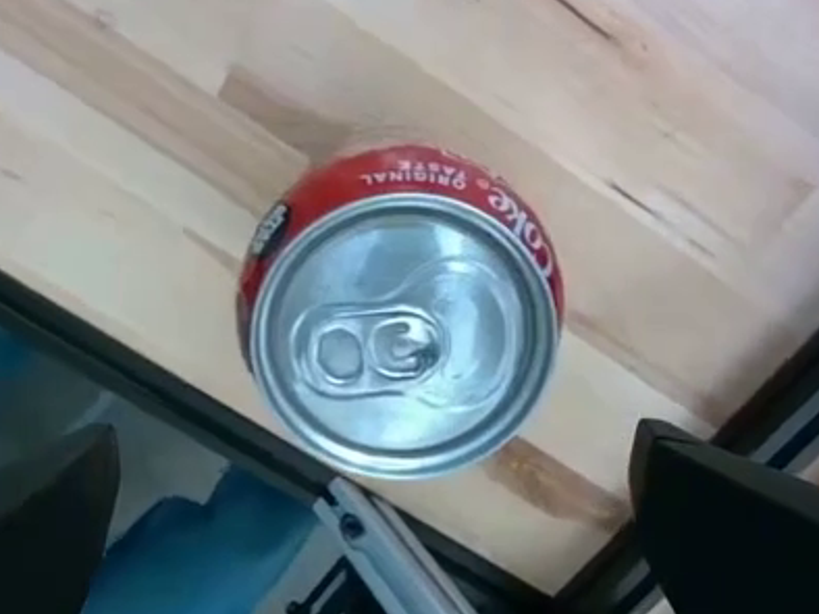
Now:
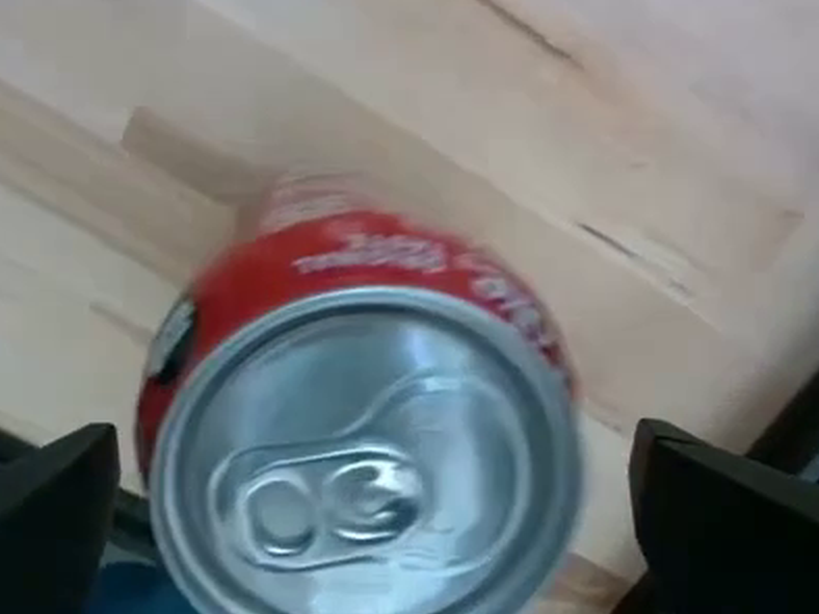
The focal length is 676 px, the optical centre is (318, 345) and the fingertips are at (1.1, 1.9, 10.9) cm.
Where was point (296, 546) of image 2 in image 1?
[347, 378]
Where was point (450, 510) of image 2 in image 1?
[457, 360]
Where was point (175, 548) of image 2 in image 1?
[265, 377]
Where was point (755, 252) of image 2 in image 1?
[770, 218]
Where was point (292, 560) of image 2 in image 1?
[343, 389]
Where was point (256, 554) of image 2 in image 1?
[320, 383]
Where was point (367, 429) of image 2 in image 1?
[403, 296]
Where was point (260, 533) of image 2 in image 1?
[324, 367]
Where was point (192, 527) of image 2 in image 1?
[277, 363]
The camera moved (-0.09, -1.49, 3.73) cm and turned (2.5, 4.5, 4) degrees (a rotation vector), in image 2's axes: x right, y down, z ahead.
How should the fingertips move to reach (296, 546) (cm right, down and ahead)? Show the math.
In image 1: (347, 378)
Lens distortion: small
Corrected for the turn = (347, 378) rotated by (-2.5, -4.5, -4) degrees = (297, 407)
Parallax in y = 407 - 546 = -139 px
Pixels from centre = 407 - 345 = 62 px
Depth = (focal length * move down - pixels from centre * move ahead) / parallax = (676 * (-1.49) - 62 * 3.73) / (-139) = (-1007.24 - 231.26) / (-139) = -1238.5 / (-139) = 8.9 cm
Right of the camera = (x - centre x) * depth / focal length = (296 - 318) * 8.9 / 676 = -0.3 cm
Down from the camera = (y - centre y) * depth / focal length = (546 - 345) * 8.9 / 676 = 2.6 cm
From the fingertips = (right, down, depth) - fingertips = (-0.3, 2.6, 8.9) - (1.1, 1.9, 10.9) = (-1.4, 0.7, -2.0) cm
Between the fingers? yes
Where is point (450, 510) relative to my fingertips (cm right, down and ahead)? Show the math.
In image 1: (457, 360)
Lens distortion: small
Corrected for the turn = (457, 360) rotated by (-2.5, -4.5, -4) degrees = (404, 381)
Parallax in y = 381 - 510 = -129 px
Pixels from centre = 381 - 345 = 36 px
Depth = (focal length * move down - pixels from centre * move ahead) / parallax = (676 * (-1.49) - 36 * 3.73) / (-129) = (-1007.24 - 134.28) / (-129) = -1141.52 / (-129) = 8.8 cm
Right of the camera = (x - centre x) * depth / focal length = (450 - 318) * 8.8 / 676 = 1.7 cm
Down from the camera = (y - centre y) * depth / focal length = (510 - 345) * 8.8 / 676 = 2.1 cm
From the fingertips = (right, down, depth) - fingertips = (1.7, 2.1, 8.8) - (1.1, 1.9, 10.9) = (0.6, 0.2, -2.1) cm
Between the fingers? yes
